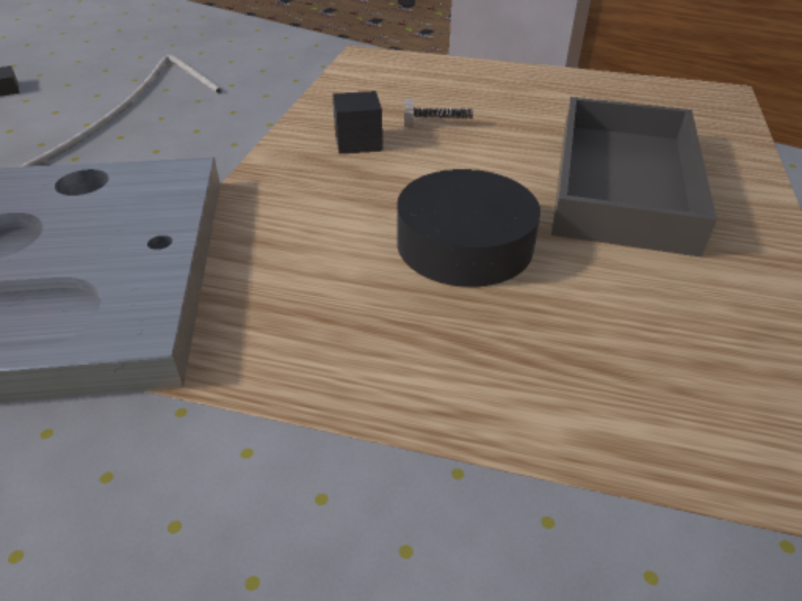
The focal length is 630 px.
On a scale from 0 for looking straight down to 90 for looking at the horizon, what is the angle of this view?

49°

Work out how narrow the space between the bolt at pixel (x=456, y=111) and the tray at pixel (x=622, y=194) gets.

4.9cm

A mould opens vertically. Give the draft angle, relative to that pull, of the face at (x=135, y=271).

90°

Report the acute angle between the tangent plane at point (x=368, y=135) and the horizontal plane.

90°

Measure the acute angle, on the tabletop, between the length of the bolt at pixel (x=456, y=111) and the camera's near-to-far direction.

90°

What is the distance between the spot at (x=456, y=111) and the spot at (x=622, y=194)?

10.2cm

